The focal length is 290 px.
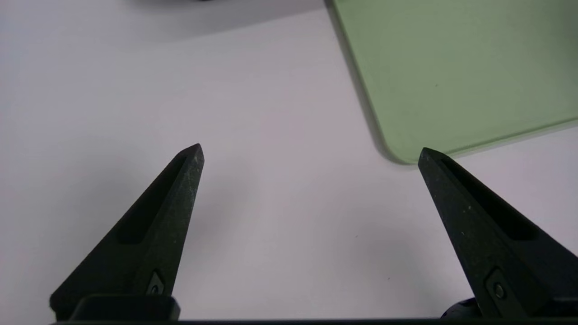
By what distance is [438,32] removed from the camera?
36.1 cm

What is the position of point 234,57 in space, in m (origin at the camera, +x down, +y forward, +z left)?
(-0.130, 0.353, 0.066)

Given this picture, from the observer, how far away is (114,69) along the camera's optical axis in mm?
347

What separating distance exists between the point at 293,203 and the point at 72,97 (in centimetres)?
28.7

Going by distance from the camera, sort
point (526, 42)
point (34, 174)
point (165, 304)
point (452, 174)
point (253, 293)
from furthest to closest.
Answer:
1. point (526, 42)
2. point (34, 174)
3. point (253, 293)
4. point (452, 174)
5. point (165, 304)

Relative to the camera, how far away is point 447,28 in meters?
0.362

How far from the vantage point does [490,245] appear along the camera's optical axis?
8.0 centimetres

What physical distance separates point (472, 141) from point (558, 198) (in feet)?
0.354

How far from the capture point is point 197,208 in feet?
1.013

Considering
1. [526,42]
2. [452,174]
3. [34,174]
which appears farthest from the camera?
[526,42]

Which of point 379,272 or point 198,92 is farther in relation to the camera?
point 198,92

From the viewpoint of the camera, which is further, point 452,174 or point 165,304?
point 452,174

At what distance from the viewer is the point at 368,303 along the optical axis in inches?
11.35

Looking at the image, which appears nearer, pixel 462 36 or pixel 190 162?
pixel 190 162

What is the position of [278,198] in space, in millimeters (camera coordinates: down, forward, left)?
(36, 312, 10)

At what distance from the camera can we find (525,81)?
0.345 metres

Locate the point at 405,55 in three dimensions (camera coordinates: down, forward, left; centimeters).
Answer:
(-13.3, 35.3, -14.2)

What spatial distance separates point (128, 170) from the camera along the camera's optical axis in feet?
1.042

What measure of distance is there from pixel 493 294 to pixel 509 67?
1.233 feet

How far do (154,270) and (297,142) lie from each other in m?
0.261

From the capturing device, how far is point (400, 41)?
35.7 centimetres

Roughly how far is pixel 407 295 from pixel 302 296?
0.346 feet

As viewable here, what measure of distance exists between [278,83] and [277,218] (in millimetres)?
157
